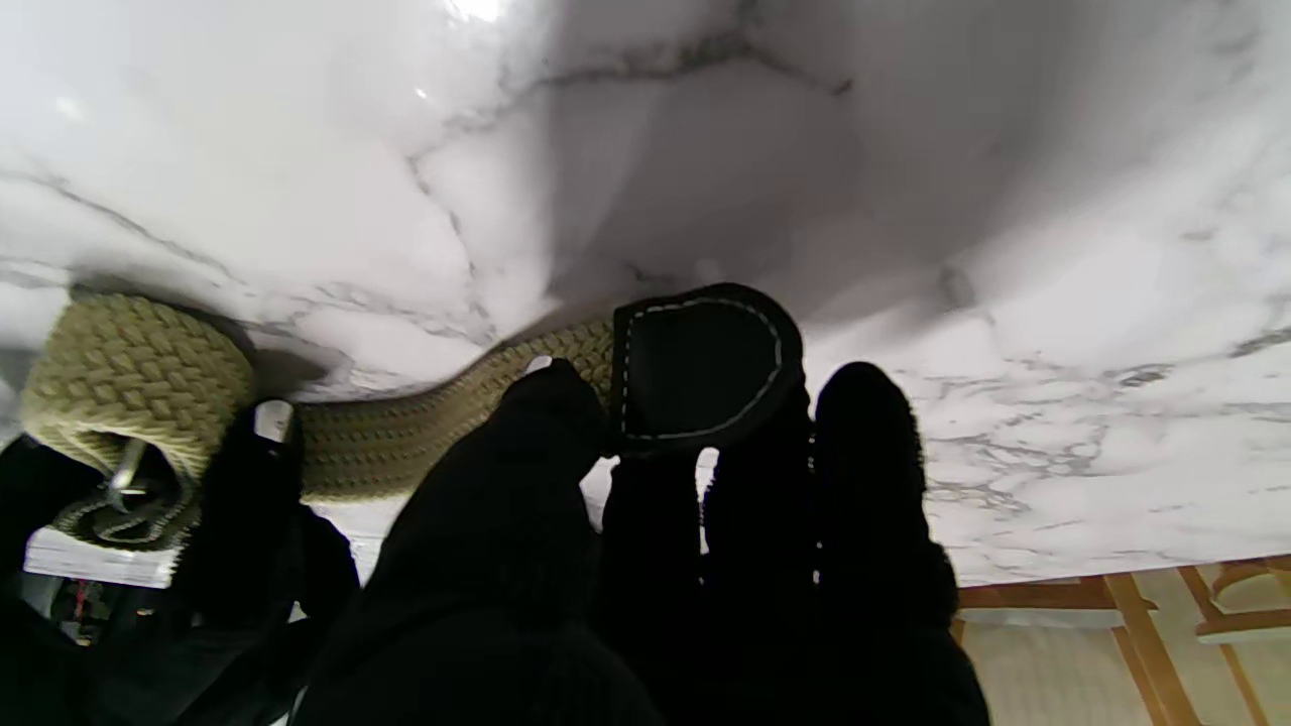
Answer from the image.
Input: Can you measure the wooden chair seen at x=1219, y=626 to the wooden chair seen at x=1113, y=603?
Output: 62 mm
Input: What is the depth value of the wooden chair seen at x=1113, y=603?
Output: 442 mm
